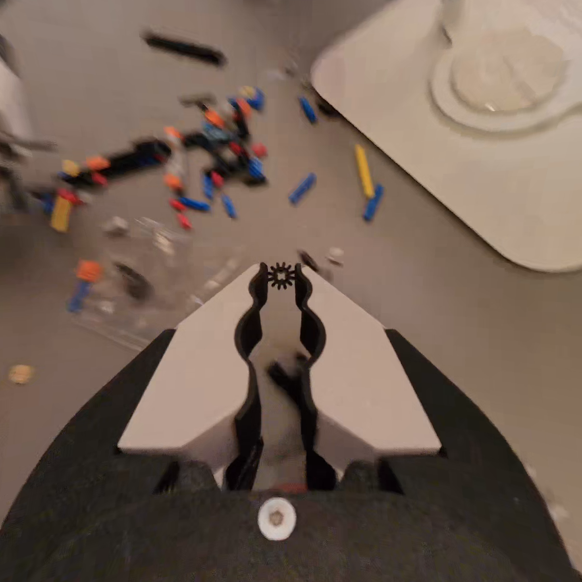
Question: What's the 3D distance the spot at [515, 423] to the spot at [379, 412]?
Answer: 125 mm

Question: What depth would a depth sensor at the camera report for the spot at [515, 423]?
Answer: 153 mm

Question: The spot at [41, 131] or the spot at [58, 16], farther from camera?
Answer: the spot at [58, 16]

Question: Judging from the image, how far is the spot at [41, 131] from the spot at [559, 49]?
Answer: 426 mm

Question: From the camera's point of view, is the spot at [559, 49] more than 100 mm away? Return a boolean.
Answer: true

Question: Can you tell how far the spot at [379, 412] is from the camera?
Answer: 70 mm

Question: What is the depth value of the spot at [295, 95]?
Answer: 255 mm

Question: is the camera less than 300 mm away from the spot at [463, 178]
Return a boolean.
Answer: true

